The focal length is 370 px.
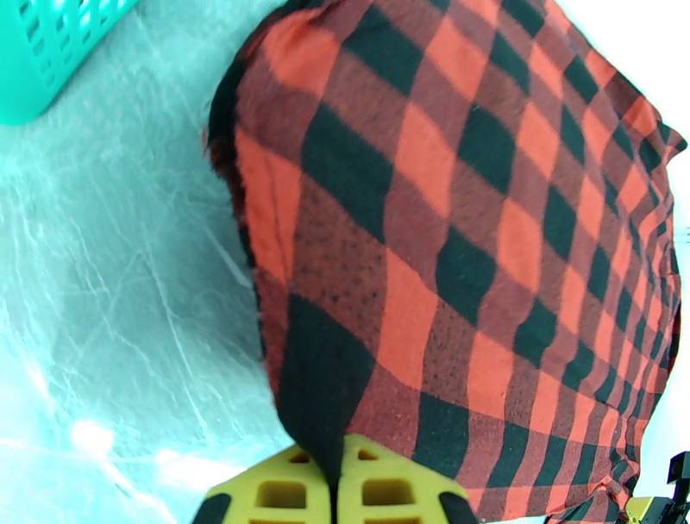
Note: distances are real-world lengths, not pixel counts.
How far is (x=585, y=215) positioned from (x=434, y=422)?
0.637ft

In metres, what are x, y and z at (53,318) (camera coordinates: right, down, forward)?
(-0.107, 0.018, 0.102)

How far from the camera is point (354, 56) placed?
146mm

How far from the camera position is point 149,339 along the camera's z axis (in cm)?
11.8

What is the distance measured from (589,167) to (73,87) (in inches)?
13.31

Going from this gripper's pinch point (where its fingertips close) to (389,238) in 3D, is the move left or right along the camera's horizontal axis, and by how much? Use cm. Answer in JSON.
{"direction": "right", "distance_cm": 1.9}

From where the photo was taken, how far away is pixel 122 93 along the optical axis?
0.111 metres

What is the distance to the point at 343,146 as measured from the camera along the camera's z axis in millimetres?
138

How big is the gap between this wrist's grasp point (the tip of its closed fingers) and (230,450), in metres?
0.065

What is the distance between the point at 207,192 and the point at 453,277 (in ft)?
0.366

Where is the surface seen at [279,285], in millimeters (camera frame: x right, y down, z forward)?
(-20, 5, 126)

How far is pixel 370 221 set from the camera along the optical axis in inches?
5.54

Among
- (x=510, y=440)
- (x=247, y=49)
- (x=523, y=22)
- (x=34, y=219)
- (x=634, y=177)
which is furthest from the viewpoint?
(x=634, y=177)

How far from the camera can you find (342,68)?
0.468ft

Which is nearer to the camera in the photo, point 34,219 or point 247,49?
point 34,219

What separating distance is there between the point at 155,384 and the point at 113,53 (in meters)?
0.138

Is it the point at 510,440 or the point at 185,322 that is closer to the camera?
the point at 185,322

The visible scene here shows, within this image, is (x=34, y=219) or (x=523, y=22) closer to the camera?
(x=34, y=219)

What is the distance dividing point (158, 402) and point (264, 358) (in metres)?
0.046

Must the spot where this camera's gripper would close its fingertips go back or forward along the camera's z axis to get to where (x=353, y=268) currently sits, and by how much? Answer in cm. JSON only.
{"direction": "forward", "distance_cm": 4.6}

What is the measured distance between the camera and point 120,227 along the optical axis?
0.374ft

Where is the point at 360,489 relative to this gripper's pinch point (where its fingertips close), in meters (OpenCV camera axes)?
(0.003, -0.003, -0.026)

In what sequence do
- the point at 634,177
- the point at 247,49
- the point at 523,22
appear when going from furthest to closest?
1. the point at 634,177
2. the point at 523,22
3. the point at 247,49

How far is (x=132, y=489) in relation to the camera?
0.364ft

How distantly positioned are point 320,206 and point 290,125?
3.3 centimetres

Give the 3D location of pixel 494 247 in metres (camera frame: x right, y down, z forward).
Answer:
(0.082, -0.012, 0.175)

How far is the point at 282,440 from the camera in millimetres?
138
